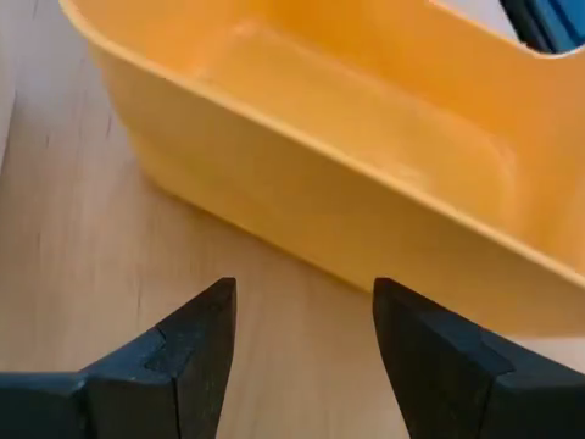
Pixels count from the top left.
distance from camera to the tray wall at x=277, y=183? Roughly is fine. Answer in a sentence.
The tray wall at x=277, y=183 is at a depth of 11 centimetres.
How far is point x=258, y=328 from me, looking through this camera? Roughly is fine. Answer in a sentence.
The camera is separated from point x=258, y=328 by 15 centimetres.
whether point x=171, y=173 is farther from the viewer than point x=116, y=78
yes
